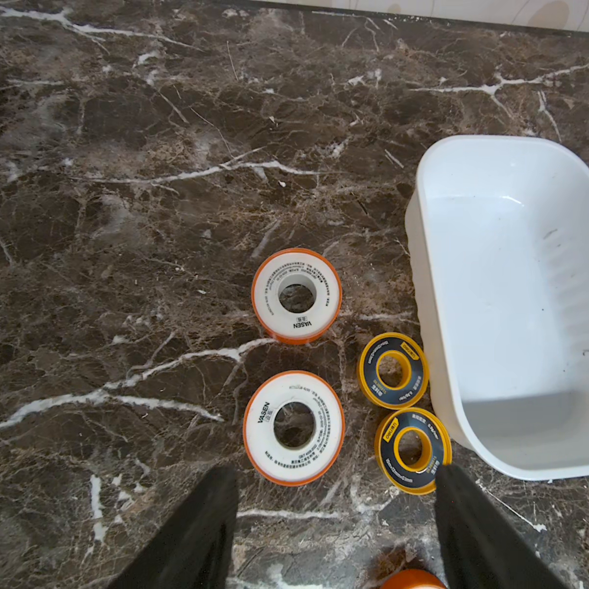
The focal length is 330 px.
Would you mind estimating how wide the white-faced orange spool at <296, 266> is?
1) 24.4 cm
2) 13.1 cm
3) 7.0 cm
3
